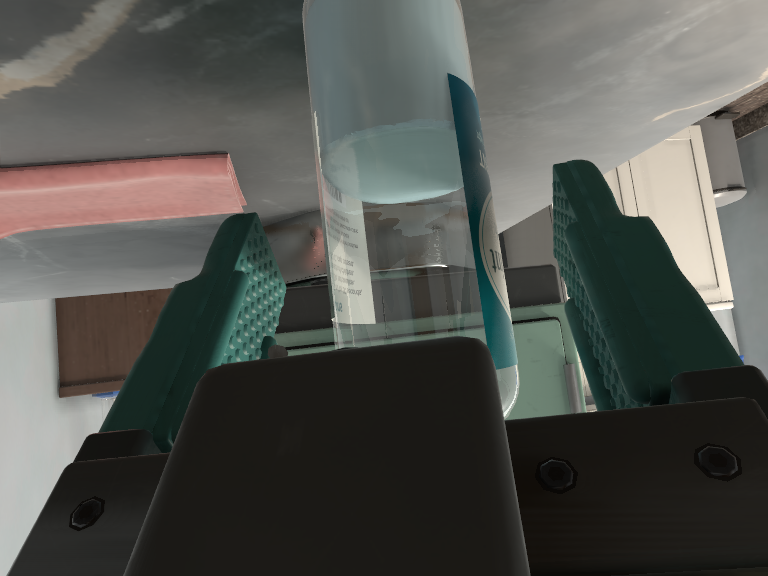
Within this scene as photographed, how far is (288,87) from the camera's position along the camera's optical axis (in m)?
0.20

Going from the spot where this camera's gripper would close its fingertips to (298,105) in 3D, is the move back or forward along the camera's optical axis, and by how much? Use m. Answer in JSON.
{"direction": "forward", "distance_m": 0.059}

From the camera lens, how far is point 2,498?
0.86 meters

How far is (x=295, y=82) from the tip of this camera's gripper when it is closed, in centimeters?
8.0

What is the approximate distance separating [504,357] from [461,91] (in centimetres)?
6.6

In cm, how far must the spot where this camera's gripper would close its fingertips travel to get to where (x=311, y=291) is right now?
20.6

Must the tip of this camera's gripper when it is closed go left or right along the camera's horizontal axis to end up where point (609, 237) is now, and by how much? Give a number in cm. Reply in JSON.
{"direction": "right", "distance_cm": 3.9}

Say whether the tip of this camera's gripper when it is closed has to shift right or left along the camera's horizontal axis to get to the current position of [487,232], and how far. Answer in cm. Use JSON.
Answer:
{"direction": "right", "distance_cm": 1.9}

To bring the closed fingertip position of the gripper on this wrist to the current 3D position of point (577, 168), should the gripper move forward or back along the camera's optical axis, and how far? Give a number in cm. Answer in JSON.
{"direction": "back", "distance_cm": 2.0}

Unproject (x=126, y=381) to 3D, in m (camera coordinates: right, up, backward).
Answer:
(-0.050, -0.018, -0.109)

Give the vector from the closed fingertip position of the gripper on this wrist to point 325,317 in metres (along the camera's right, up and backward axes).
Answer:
(-0.044, -0.035, -0.198)

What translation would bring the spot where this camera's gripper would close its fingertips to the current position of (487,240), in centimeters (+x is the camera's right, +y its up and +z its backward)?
(1.8, -0.4, 2.1)

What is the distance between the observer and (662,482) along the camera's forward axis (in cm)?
6.3

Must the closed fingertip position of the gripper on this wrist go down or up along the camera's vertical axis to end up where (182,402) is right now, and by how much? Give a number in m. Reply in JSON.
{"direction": "down", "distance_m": 0.037}

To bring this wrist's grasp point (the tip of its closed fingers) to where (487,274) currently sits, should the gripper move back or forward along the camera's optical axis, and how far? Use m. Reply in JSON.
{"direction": "back", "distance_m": 0.025}

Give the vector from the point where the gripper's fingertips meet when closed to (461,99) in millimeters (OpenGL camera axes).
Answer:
(12, 31, 19)

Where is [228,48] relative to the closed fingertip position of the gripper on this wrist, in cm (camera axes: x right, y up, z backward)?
(-5.4, 5.8, -1.5)

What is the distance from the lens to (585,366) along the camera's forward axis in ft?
0.40
